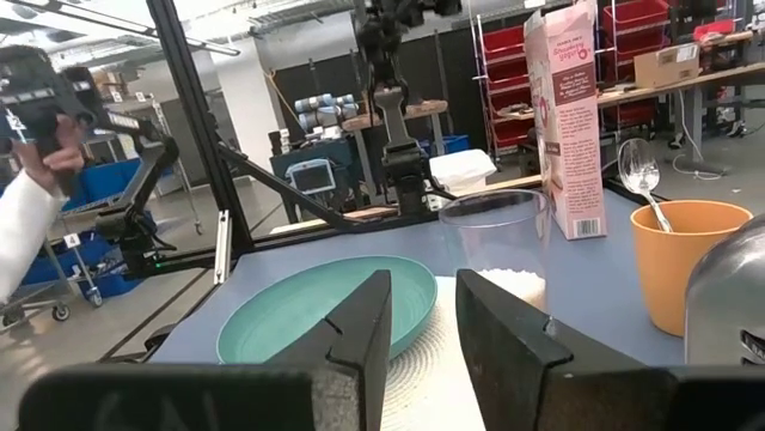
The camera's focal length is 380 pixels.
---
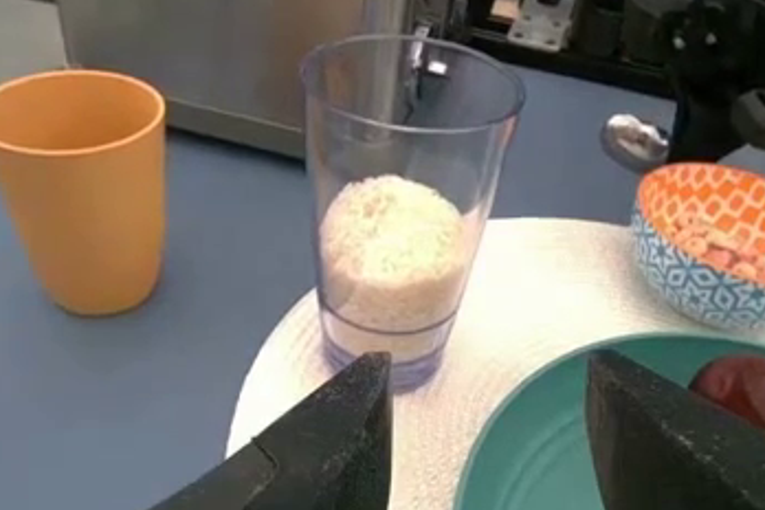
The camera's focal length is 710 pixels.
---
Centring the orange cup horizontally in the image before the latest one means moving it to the left.
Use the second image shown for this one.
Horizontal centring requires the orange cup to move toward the right.
